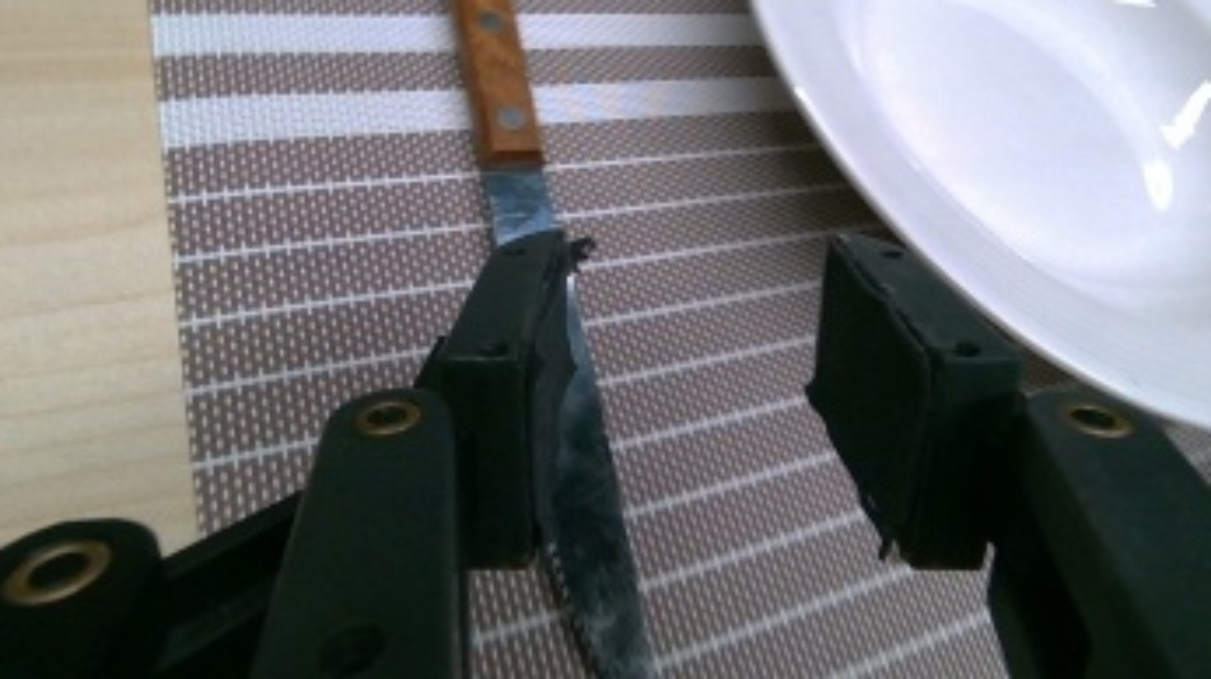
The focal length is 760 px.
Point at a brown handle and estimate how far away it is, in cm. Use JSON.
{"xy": [505, 127], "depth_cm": 16.4}
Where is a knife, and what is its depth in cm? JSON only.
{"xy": [589, 554], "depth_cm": 13.4}
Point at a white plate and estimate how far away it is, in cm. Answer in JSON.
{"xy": [1083, 110], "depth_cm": 23.3}
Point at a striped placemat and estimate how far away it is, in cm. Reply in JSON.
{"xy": [327, 201], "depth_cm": 15.1}
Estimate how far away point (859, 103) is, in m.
0.169
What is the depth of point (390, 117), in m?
0.165
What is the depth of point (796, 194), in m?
0.190
